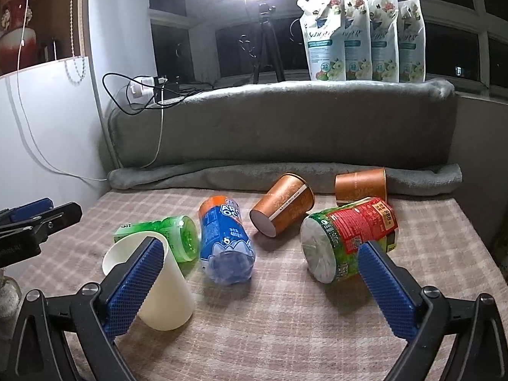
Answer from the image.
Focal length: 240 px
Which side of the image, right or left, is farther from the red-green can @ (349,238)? left
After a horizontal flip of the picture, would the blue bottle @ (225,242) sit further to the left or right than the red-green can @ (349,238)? right
